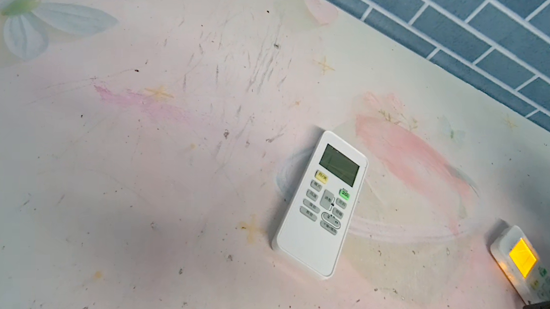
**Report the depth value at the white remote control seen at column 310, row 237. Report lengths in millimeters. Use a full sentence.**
The white remote control seen at column 310, row 237 has a depth from the camera of 273 mm.

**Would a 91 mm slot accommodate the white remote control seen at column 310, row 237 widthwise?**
yes

